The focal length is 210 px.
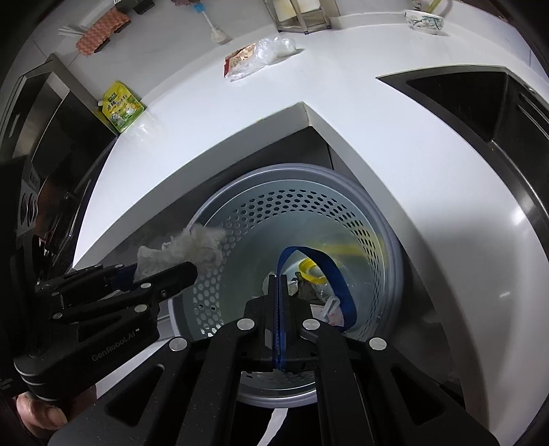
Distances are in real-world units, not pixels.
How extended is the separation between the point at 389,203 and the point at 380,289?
97 millimetres

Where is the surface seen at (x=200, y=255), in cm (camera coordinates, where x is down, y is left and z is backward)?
(1.7, 6.0, -16.0)

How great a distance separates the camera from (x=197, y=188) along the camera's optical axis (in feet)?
0.848

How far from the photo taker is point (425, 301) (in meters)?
0.124

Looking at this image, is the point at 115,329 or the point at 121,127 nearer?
the point at 115,329

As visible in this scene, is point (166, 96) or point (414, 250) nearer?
point (414, 250)

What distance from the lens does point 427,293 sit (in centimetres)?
10.9

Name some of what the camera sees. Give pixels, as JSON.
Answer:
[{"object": "yellow ring", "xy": [308, 266]}, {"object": "tissue", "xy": [192, 247]}]

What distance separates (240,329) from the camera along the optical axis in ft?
0.248

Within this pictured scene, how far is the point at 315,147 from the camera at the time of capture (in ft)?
0.825

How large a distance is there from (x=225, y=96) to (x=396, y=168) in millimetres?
276

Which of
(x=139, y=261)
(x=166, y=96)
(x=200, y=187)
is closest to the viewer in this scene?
(x=139, y=261)

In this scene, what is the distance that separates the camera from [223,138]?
0.206 metres

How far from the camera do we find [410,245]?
0.115 meters

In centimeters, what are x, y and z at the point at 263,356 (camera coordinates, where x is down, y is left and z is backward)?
(4.4, 0.4, -6.7)

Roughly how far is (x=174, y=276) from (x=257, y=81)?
0.953ft

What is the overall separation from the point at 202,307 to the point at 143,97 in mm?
731

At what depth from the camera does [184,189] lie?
24.1 cm
